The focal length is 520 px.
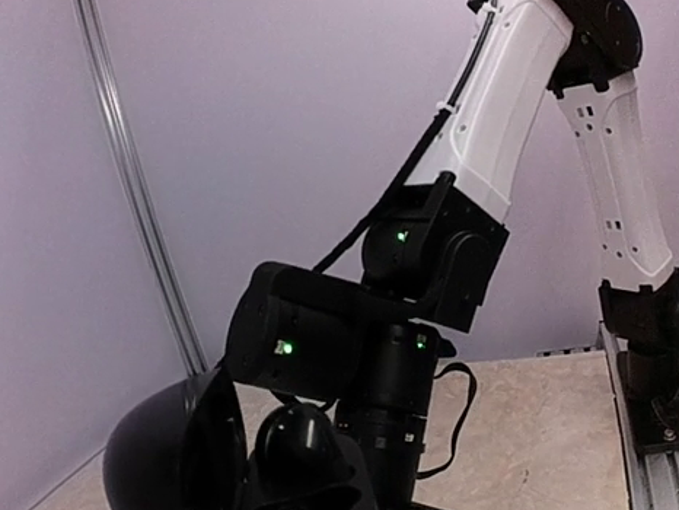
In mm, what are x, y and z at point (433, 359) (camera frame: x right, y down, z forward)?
(55, 60, 291)

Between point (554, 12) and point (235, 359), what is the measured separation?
0.322m

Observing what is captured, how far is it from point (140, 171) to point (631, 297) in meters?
0.824

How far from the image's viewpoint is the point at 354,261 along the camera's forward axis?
80.1 cm

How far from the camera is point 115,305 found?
0.831 meters

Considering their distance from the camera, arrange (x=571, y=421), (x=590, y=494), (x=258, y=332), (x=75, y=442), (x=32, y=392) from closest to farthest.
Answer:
(x=258, y=332) → (x=590, y=494) → (x=571, y=421) → (x=32, y=392) → (x=75, y=442)

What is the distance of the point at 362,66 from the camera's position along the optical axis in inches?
28.17

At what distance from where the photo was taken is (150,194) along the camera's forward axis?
91.7 centimetres

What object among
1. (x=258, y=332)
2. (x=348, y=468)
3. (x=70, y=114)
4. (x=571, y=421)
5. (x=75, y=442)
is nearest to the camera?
(x=348, y=468)

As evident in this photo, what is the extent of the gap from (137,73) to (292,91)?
0.315 meters

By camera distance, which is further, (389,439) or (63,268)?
(63,268)

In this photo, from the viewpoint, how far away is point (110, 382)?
0.787m

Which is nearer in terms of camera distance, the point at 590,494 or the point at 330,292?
the point at 330,292

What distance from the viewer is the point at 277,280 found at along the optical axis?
25.8 cm

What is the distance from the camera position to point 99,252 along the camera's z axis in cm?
81.9

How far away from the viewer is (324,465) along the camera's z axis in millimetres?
78

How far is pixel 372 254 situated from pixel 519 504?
10.92 inches

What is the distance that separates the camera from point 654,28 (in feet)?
1.815

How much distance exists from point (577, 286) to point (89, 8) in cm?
97.6

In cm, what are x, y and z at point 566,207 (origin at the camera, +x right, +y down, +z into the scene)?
(31.6, -6.9, 67.1)

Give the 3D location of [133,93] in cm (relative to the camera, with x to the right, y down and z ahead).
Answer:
(-37.3, -30.2, 86.6)

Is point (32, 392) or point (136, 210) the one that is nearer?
point (32, 392)

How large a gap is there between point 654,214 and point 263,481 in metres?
0.456
